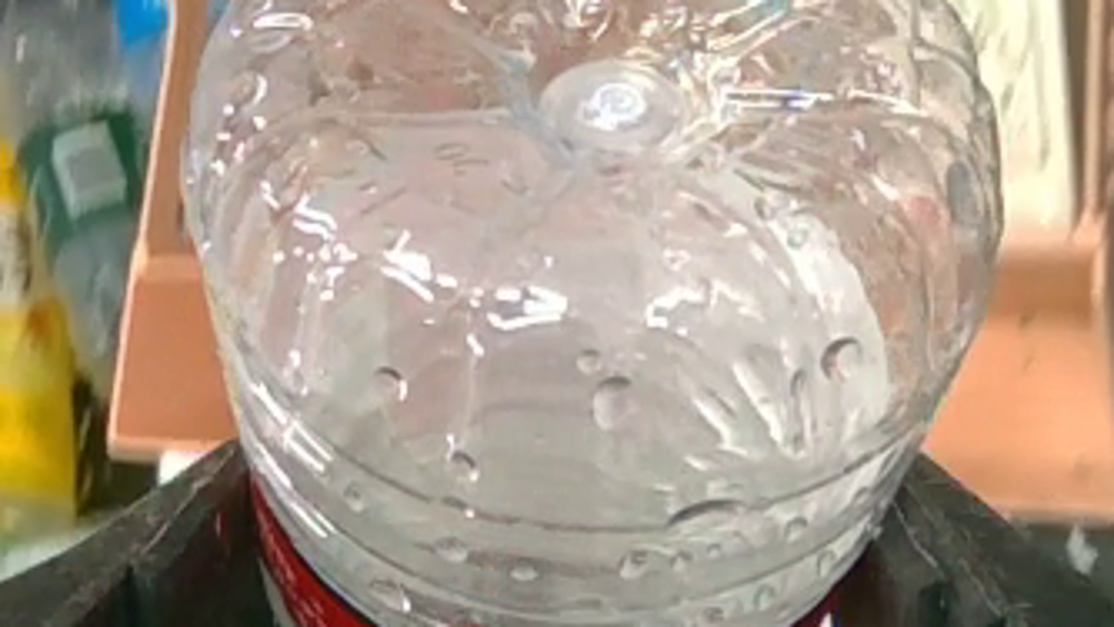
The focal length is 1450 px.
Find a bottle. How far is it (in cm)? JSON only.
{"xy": [585, 158], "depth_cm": 9.7}
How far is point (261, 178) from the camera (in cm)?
9.9
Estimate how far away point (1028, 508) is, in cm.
40.0
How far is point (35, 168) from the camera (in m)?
0.573
